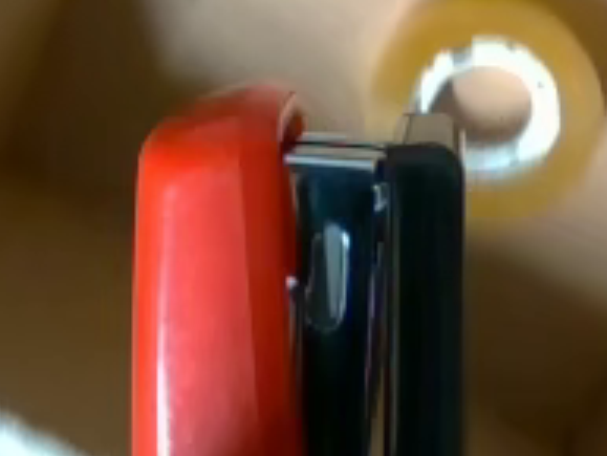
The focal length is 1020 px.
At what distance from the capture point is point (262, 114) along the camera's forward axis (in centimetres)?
7.3

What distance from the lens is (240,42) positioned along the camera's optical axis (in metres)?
0.263

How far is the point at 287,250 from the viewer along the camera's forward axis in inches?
2.81

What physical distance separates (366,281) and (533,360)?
0.750ft

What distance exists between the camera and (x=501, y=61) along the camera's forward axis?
24.9 centimetres

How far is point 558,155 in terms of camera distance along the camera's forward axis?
0.250 meters

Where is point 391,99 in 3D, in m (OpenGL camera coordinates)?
(0.022, 0.031, -0.253)

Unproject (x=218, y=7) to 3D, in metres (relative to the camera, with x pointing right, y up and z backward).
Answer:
(-0.021, 0.055, -0.260)

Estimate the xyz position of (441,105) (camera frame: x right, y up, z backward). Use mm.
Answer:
(35, 31, -259)

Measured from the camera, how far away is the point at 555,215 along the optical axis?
27.3cm

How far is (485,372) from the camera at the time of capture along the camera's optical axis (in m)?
0.294

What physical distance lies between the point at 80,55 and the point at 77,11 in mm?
11

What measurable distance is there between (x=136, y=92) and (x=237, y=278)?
20.9 cm

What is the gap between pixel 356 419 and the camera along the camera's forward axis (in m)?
0.074

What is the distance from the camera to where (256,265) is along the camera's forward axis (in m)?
0.070
